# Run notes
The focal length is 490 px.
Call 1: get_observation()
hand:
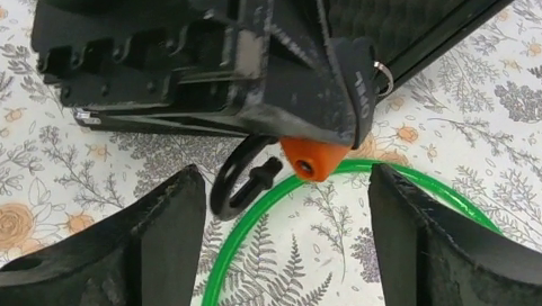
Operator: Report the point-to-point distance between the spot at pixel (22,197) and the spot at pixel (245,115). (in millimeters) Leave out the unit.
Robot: 358
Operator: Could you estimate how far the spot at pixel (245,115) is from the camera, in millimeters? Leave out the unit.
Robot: 118
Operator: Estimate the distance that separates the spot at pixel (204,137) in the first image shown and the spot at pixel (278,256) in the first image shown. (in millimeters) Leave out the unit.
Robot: 128
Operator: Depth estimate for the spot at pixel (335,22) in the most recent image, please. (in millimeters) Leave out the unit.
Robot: 463
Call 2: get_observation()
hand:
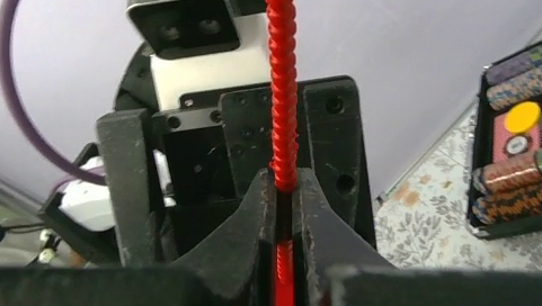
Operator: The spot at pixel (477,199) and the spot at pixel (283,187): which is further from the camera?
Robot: spot at pixel (477,199)
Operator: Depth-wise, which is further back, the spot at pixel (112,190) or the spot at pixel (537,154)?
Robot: spot at pixel (537,154)
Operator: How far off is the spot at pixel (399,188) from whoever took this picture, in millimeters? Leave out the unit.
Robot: 813
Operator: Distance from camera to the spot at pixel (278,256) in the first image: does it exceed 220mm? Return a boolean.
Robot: True
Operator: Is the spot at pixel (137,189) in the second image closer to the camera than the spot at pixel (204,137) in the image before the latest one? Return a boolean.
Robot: True
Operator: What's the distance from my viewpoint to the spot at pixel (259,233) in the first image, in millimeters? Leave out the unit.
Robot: 412
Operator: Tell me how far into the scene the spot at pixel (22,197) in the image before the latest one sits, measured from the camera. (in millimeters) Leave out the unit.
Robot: 412
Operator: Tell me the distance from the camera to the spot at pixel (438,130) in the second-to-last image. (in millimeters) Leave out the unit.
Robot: 475
